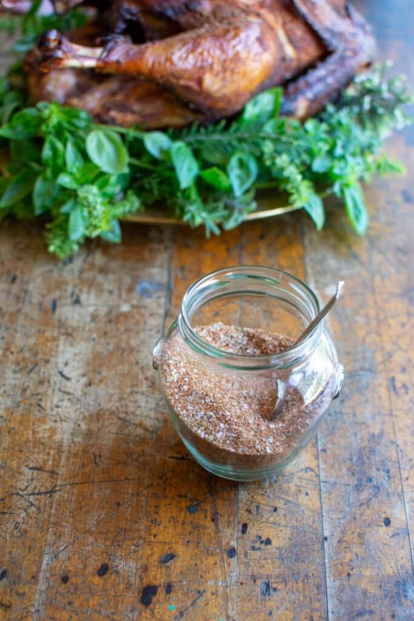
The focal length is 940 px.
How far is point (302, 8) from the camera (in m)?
0.684
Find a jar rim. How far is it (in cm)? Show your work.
Position in the image: (249, 358)
Edges: (180, 313), (322, 329)
Size in the image = sqrt((322 - 180)**2 + (329 - 313)**2) = 143 px
Actual size ~ 7.2 cm
Distance from the camera = focal length * actual size / size in the image = 940 * 7.2 / 143 = 47.3 cm
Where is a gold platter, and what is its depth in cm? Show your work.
Position in the image: (261, 212)
Edges: (122, 220), (299, 207)
Size in the image = sqrt((299 - 122)**2 + (220 - 207)**2) = 177 px
Actual size ~ 12.5 cm
Distance from the camera = focal length * actual size / size in the image = 940 * 12.5 / 177 = 66.4 cm
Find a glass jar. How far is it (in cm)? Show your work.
Position in the image: (247, 379)
Edges: (243, 480), (249, 265)
Size in the image = sqrt((249 - 243)**2 + (480 - 265)**2) = 215 px
Actual size ~ 11.3 cm
Distance from the camera = focal length * actual size / size in the image = 940 * 11.3 / 215 = 49.4 cm
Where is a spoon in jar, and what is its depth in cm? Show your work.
Position in the image: (301, 337)
Edges: (268, 418), (339, 280)
Size in the image = sqrt((339 - 268)**2 + (418 - 280)**2) = 155 px
Actual size ~ 7.9 cm
Distance from the camera = focal length * actual size / size in the image = 940 * 7.9 / 155 = 47.9 cm
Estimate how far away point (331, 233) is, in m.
0.696
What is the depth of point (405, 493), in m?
0.532
